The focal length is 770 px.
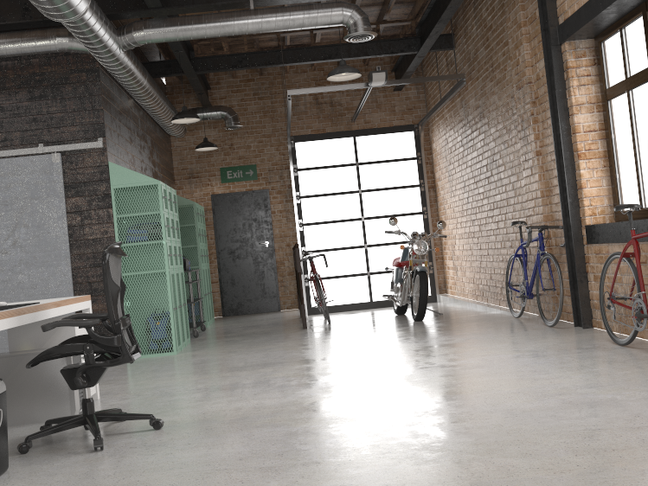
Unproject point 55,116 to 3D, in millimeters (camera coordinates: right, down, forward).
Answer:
(-2833, -1339, 7994)

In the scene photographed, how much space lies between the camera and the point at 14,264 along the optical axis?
792cm

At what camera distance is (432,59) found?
1238 centimetres

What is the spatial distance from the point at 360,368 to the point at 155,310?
330 centimetres

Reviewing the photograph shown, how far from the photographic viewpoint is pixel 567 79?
689 centimetres

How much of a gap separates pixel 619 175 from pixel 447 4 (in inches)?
133

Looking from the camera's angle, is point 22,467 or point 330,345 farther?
point 330,345

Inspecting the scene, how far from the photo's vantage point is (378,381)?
5.22m

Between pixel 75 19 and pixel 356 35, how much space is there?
9.23 feet

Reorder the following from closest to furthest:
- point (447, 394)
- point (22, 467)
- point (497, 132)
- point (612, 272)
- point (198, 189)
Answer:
point (22, 467)
point (447, 394)
point (612, 272)
point (497, 132)
point (198, 189)

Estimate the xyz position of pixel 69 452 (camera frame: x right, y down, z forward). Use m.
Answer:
(-1.33, 1.09, 3.98)

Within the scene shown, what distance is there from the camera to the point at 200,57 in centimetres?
1060

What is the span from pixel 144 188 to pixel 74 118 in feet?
3.42

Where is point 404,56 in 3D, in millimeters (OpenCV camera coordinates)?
(1276, -2962, 12158)

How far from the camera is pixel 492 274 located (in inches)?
398

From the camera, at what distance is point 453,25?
10.8 meters

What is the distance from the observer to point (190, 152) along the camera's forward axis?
42.9 feet

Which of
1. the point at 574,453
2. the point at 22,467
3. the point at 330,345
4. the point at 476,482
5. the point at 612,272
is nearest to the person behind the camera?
the point at 476,482

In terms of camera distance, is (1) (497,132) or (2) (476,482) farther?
(1) (497,132)

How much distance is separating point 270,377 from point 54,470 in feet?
7.82

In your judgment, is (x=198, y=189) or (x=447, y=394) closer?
(x=447, y=394)

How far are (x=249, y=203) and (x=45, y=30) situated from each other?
6002 mm

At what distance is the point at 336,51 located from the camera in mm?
10728
